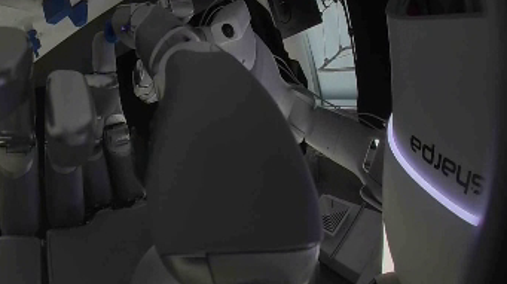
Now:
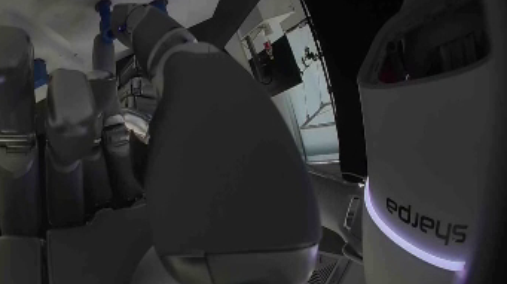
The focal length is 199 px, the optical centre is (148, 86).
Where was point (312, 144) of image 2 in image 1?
[330, 89]
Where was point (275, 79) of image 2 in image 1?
[294, 17]
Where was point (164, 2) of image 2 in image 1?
out of view
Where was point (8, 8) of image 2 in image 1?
out of view
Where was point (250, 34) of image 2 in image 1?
out of view
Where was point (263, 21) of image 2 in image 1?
out of view
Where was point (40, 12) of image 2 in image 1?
out of view
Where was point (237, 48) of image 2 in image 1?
out of view
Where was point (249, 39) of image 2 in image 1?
out of view
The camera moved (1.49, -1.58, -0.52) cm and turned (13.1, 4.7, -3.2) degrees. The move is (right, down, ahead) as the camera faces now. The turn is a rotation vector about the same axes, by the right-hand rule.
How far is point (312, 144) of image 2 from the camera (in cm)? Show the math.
Same point in image 1: (330, 89)
Lens distortion: too large to triangulate
Depth by eye ≈ 283.9 cm
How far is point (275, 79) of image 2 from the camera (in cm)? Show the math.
Same point in image 1: (294, 17)
Lens distortion: too large to triangulate
Depth by eye ≈ 147.8 cm
